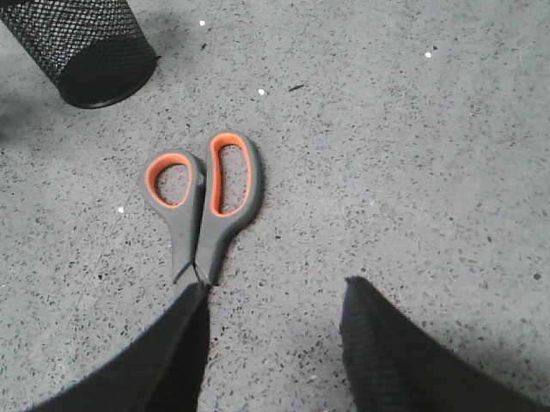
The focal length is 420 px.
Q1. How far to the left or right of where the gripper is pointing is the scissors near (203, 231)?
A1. 1.7 inches left

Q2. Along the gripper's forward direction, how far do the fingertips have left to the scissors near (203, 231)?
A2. 4.9 inches

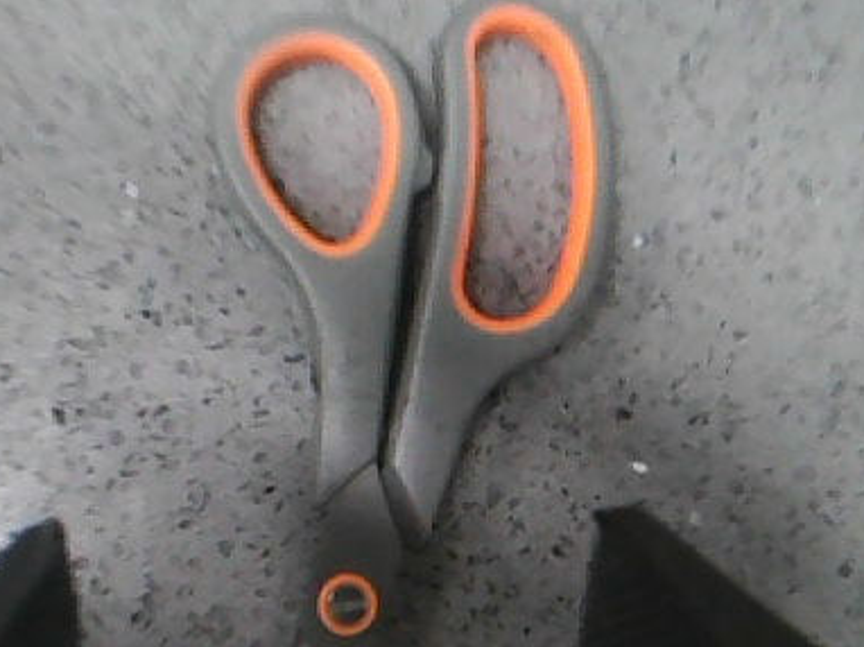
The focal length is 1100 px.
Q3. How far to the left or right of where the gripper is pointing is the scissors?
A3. 0.5 inches right

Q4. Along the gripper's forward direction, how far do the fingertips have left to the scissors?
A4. 3.5 inches

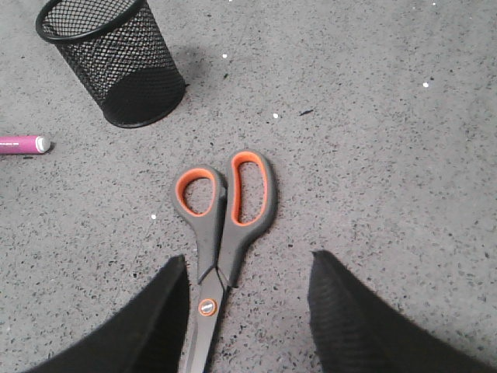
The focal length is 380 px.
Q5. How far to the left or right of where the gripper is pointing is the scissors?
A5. 0.6 inches left

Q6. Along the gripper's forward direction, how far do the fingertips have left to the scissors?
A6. 4.9 inches

